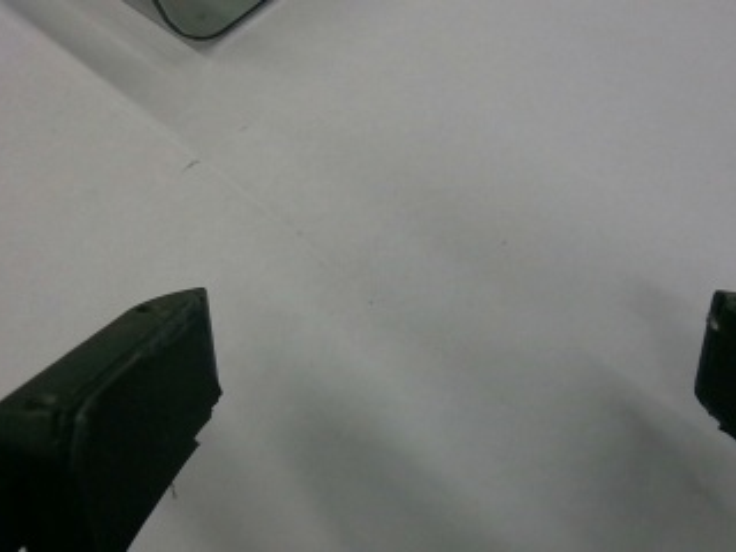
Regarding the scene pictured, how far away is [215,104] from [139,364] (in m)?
0.114

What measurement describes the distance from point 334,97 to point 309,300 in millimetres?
67

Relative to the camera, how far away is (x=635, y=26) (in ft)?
0.503

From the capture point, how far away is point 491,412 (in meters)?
0.110

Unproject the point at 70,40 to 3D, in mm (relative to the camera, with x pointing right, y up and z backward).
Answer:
(-103, 82, -183)

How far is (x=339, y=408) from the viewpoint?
0.115 metres

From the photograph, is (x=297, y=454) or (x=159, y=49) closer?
(x=297, y=454)

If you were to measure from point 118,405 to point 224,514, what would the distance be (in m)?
0.057

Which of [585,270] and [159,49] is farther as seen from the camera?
[159,49]

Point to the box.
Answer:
[196, 17]

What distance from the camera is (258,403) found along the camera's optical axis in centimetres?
11.9

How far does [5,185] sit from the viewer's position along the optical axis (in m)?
0.157

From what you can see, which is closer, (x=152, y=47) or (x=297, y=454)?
(x=297, y=454)

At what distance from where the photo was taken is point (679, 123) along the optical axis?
0.136 metres

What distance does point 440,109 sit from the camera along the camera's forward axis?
0.487 feet

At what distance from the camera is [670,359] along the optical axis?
10.9 cm

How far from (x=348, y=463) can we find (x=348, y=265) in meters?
0.048

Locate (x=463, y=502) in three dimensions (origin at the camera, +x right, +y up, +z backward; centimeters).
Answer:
(2.0, -4.8, -10.4)
